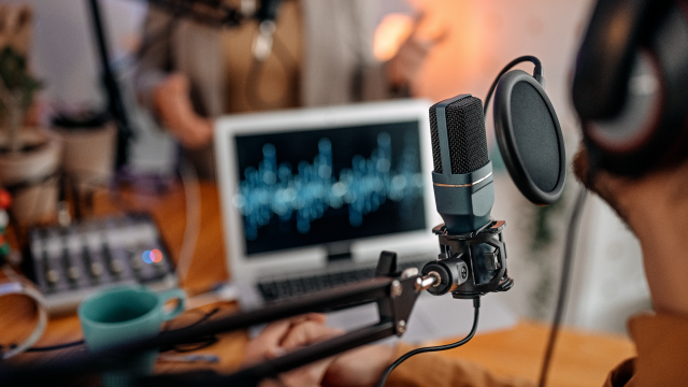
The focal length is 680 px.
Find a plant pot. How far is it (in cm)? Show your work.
Pixel: (88, 155)
Endpoints: (87, 191), (88, 128)
Span in the image = √((88 - 87)² + (191 - 128)²) = 63 px
True span ≈ 10.9 cm
Distance = focal length · true span / span in the image = 680 · 10.9 / 63 = 117.7 cm
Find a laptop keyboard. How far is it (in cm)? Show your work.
Pixel: (325, 280)
Endpoints: (260, 292), (432, 258)
Span in the image = √((432 - 260)² + (292 - 258)²) = 175 px
True span ≈ 25.6 cm
Distance = focal length · true span / span in the image = 680 · 25.6 / 175 = 99.5 cm
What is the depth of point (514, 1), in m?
1.468
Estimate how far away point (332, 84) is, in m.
1.440
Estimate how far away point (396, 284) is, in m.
0.500
